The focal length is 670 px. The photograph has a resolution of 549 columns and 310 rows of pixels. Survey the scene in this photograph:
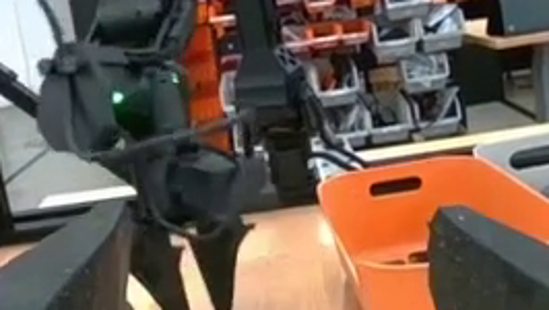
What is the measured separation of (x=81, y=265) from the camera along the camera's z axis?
0.08 metres

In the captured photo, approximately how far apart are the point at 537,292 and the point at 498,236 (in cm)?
1.5

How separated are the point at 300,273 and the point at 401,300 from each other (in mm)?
187

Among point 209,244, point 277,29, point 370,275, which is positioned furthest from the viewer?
point 277,29

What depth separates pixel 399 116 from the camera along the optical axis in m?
2.34

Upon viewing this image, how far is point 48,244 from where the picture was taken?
85 millimetres

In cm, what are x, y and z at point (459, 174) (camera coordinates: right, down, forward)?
(15.6, 1.6, 59.2)

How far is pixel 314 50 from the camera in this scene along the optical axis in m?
2.32

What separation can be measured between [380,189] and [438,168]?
2.06 inches

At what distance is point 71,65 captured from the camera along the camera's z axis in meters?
0.44

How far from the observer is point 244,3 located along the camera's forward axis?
708 mm

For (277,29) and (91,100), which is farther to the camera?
(277,29)

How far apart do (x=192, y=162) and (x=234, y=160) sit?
0.099 feet

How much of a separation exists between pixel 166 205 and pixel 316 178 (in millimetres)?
315

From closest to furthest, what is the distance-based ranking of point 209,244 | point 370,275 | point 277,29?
point 370,275 → point 209,244 → point 277,29

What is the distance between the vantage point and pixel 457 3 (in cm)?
232.1

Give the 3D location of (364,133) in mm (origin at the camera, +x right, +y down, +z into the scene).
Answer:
(298, -76, 2318)

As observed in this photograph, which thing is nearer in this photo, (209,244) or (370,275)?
(370,275)

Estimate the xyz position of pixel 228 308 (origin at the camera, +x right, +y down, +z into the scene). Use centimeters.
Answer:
(-3.8, 12.0, 53.5)

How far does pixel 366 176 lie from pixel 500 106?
10.801 ft

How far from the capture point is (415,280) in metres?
0.41

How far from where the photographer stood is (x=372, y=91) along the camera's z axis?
2.36 metres

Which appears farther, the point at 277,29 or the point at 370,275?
the point at 277,29
